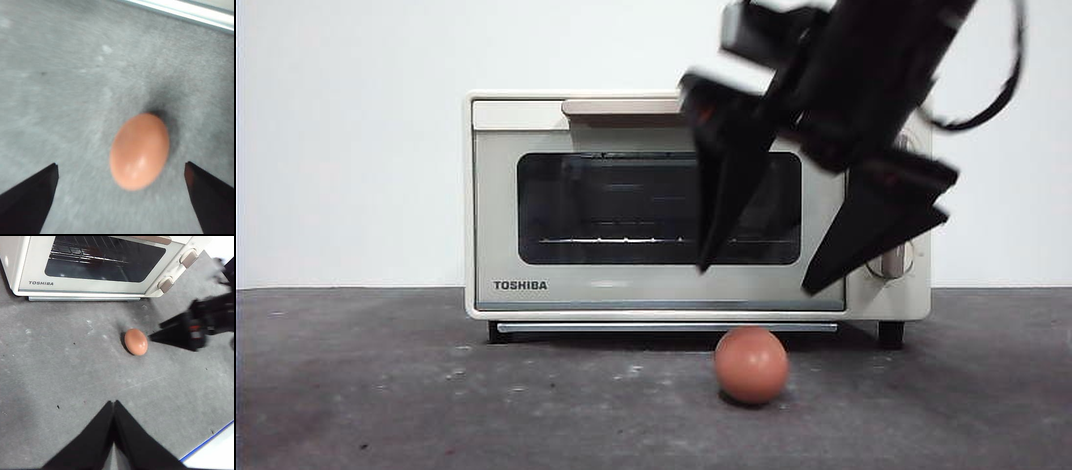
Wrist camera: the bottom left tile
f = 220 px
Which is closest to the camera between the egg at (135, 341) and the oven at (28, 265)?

That's the oven.

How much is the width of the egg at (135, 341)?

The egg at (135, 341): about 49 mm.

